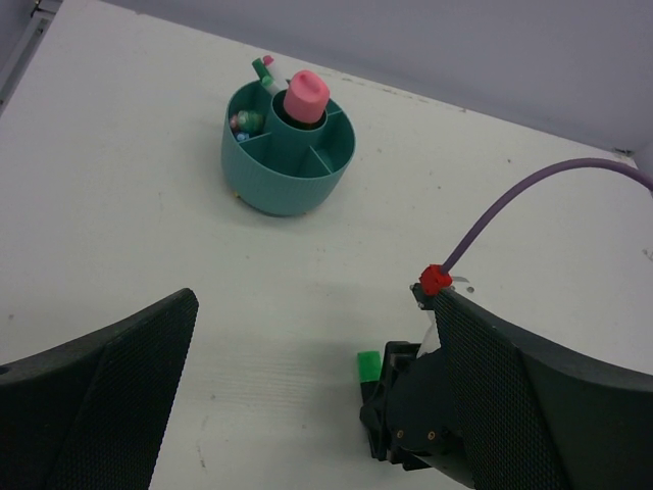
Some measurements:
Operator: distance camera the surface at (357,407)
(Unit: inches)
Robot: 16.4 in, roughly.
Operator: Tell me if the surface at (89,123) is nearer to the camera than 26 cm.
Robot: no
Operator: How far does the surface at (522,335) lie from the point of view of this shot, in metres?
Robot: About 0.105 m from the camera.
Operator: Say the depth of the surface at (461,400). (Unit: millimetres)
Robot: Approximately 124 mm.
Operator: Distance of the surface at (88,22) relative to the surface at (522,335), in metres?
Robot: Around 0.672 m, point to point.
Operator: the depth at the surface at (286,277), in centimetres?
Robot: About 46.1 cm.
